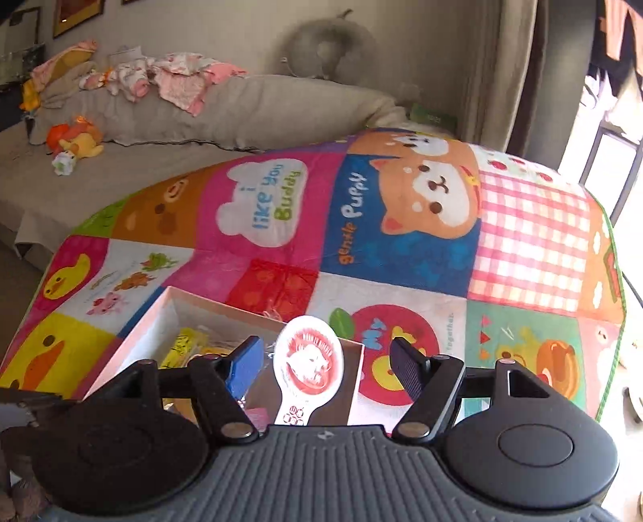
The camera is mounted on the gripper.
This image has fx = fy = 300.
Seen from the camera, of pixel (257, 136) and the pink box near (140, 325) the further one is pixel (257, 136).
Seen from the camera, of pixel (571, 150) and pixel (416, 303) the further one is pixel (571, 150).
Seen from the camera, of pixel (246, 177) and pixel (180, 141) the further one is pixel (180, 141).
